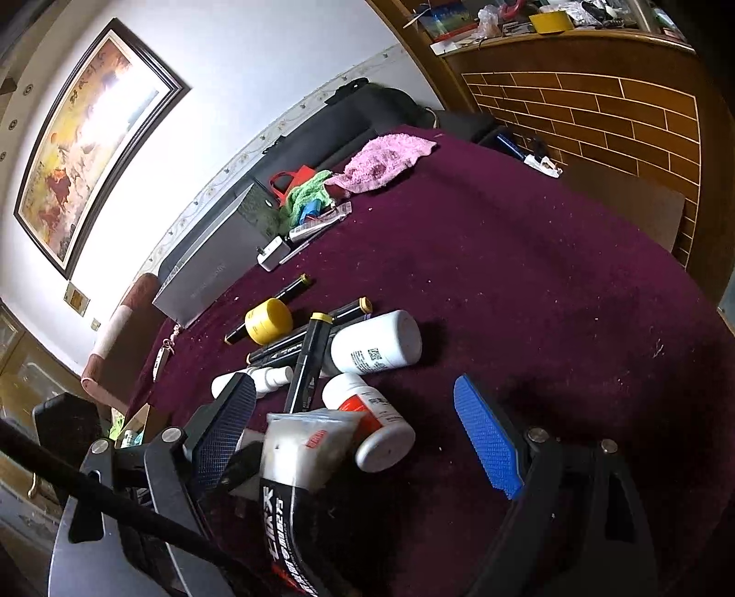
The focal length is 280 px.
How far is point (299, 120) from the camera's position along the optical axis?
1323 millimetres

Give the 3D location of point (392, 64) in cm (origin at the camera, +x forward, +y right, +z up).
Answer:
(117.0, 22.2, 133.9)

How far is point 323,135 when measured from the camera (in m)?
1.235

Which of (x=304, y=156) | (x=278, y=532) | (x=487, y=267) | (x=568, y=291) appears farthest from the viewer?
(x=304, y=156)

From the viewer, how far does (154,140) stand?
1.180 metres

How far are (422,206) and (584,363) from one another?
0.219 m

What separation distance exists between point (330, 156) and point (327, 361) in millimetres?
1337

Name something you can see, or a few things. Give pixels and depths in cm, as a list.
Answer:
- yellow jar (269, 322): 25.6 cm

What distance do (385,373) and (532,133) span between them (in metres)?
0.961

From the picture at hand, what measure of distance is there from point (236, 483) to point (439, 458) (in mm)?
121

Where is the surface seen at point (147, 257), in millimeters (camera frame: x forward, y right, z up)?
(1597, -1448, 310)

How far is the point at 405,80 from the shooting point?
1.222m

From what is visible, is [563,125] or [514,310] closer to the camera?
[514,310]

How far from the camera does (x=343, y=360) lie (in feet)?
0.566

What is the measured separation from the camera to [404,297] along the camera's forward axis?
21.2 cm

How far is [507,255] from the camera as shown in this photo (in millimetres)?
173

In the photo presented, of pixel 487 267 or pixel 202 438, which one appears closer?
pixel 202 438

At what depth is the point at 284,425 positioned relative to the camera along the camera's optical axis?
134 mm
